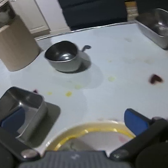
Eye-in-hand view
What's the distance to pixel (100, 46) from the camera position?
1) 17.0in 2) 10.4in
1

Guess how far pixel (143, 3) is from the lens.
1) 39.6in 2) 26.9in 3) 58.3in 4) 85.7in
2

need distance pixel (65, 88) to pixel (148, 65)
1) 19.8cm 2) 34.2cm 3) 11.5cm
1

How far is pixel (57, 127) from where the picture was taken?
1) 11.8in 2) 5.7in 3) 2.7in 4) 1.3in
1

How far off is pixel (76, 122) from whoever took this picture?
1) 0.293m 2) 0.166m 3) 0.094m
1

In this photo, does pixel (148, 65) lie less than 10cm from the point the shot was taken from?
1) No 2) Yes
1

